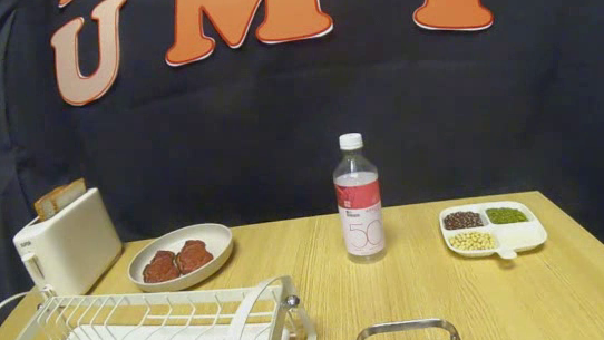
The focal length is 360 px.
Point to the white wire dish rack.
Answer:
[156, 298]

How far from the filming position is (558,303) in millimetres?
294

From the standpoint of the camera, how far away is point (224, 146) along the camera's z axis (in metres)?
0.752

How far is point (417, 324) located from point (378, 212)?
0.833ft

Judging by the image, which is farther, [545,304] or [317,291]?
[317,291]

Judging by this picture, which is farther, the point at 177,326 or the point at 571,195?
the point at 571,195

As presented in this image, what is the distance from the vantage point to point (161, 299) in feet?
1.272

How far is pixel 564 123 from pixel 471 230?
0.386m

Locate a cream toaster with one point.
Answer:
(66, 243)

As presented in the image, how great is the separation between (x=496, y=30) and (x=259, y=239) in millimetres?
628

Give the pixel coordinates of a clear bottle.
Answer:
(360, 202)

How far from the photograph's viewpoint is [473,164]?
676mm

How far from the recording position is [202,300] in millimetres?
372

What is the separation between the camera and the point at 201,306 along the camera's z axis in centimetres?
44.0

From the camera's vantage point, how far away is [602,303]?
0.874 ft

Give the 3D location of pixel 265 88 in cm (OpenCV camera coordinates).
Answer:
(-7.8, -18.3, 70.2)

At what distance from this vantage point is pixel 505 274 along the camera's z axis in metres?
0.376

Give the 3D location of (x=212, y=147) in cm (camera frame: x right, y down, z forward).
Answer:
(-19.1, -5.9, 75.8)

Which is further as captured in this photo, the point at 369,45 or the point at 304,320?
the point at 369,45

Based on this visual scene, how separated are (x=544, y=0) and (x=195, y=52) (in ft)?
2.279
